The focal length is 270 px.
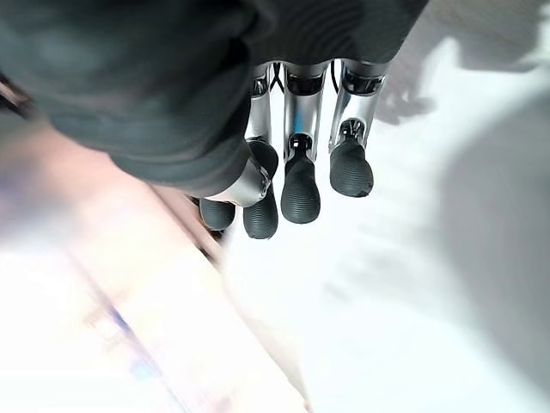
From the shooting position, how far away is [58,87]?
0.060m

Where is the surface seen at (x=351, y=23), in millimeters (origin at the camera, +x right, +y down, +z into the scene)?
(30, -67, 94)

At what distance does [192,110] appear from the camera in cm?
7.5

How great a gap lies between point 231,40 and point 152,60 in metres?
0.025

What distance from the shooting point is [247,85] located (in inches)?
3.40

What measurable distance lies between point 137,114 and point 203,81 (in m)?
0.019

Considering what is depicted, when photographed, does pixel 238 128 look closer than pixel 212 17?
No

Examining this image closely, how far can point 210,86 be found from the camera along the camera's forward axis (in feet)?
0.244

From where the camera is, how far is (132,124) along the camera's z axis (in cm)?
7.3

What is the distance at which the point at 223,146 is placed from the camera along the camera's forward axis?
0.308 feet

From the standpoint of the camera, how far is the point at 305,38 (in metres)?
0.096

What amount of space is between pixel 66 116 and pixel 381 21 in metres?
0.106

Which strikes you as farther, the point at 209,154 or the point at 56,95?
the point at 209,154

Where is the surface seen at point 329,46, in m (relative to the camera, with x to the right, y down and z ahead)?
(0.025, -0.065, 0.102)

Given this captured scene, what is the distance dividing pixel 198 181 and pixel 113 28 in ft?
0.177

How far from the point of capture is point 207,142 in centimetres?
8.7

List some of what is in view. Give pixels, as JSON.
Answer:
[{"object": "white sheet", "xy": [412, 301]}]
